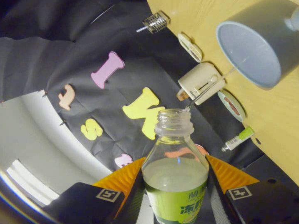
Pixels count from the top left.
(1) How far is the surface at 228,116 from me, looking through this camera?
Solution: 75.4 centimeters
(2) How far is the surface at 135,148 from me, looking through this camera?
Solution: 108.8 centimeters
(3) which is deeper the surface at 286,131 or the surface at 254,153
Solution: the surface at 254,153
